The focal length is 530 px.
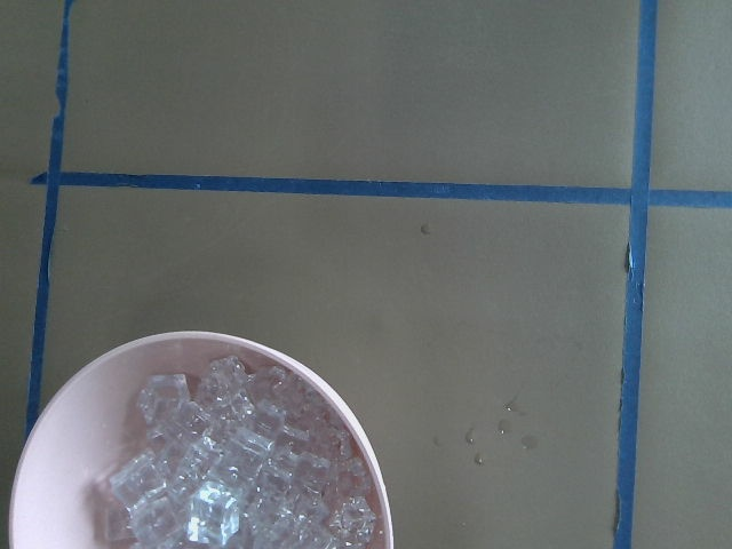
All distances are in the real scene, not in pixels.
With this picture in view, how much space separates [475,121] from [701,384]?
8.41 inches

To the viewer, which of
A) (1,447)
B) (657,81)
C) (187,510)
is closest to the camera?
(187,510)

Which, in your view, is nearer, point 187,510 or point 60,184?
point 187,510

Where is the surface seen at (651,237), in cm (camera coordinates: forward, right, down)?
(32.6, 17.5, -2.2)

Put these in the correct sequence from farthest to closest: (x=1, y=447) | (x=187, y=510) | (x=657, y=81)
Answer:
(x=1, y=447)
(x=657, y=81)
(x=187, y=510)

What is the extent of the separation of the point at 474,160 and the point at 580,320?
0.399ft

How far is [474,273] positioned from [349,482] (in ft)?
0.49

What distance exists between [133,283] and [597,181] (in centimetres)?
32.1

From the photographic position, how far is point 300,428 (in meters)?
0.31

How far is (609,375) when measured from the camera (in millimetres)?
327

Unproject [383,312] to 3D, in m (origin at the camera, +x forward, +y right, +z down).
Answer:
(0.349, 0.011, 0.026)

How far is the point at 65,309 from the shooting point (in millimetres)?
383

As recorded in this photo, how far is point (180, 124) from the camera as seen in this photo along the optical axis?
1.231 ft

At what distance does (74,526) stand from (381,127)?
1.013 ft

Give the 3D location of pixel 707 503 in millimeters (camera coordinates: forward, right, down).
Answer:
(316, 204, 139)

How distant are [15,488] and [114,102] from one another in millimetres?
260

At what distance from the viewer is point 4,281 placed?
391mm

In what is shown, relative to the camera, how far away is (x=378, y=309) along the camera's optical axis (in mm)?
349

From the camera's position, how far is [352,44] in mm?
359

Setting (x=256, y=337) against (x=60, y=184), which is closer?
(x=256, y=337)

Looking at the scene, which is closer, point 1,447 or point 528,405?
point 528,405

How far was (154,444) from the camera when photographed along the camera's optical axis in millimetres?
326

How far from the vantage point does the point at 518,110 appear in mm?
341
